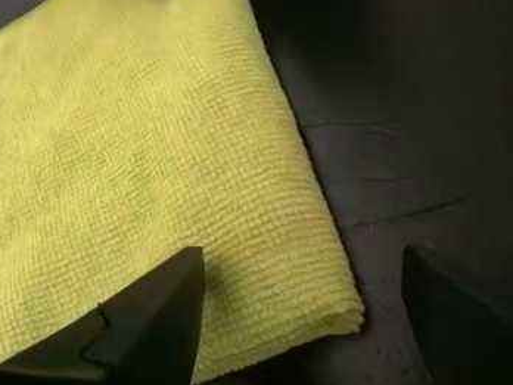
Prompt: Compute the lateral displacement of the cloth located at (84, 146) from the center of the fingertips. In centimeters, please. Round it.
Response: Left 7 cm.

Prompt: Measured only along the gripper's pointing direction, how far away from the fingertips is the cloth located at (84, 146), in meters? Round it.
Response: About 0.05 m.

